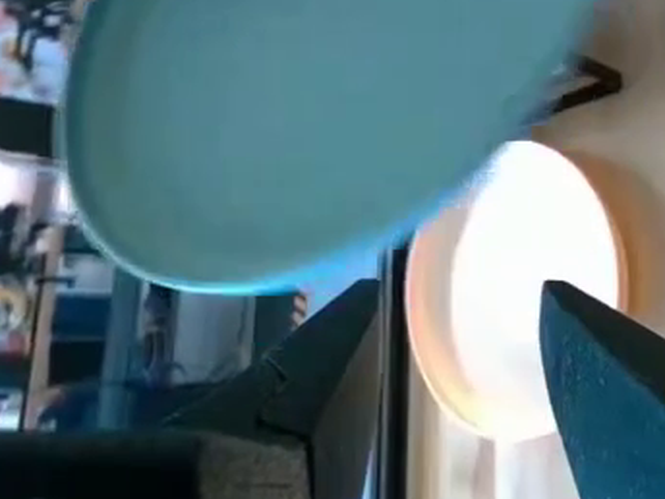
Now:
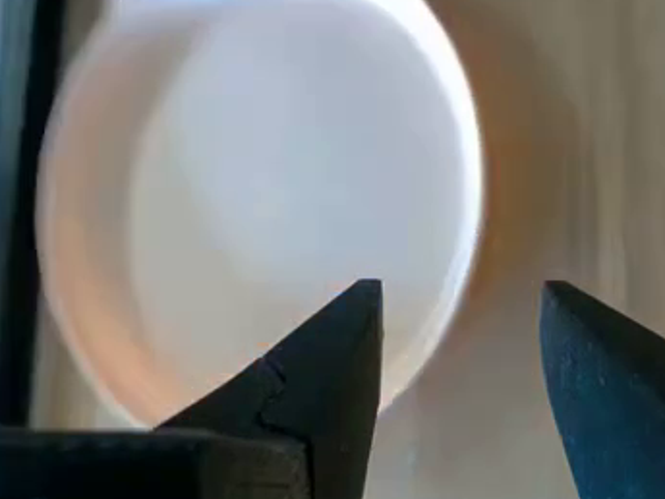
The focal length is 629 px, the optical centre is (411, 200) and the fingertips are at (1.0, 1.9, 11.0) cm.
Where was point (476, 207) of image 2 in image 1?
[618, 291]
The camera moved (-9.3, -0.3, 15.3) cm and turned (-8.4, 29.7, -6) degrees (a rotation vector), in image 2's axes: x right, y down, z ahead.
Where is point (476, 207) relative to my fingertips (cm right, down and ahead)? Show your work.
Same point in image 1: (618, 291)
Lens distortion: small
Without the rotation = (618, 291) rotated by (8.4, -29.7, 6) degrees = (277, 198)
Disparity in x = 277 - 476 = -199 px
Pixels from centre = 277 - 411 = -134 px
Depth = (focal length * move right - pixels from centre * move ahead) / disparity = (629 * (-9.3) - (-134) * 15.3) / (-199) = (-5849.7 - (-2050.2)) / (-199) = -3799.5 / (-199) = 19.1 cm
Right of the camera = (x - centre x) * depth / focal length = (476 - 411) * 19.1 / 629 = 2.0 cm
Down from the camera = (y - centre y) * depth / focal length = (207 - 200) * 19.1 / 629 = 0.2 cm
From the fingertips = (right, down, depth) - fingertips = (2.0, 0.2, 19.1) - (1.0, 1.9, 11.0) = (1.0, -1.7, 8.1) cm
Between the fingers? no
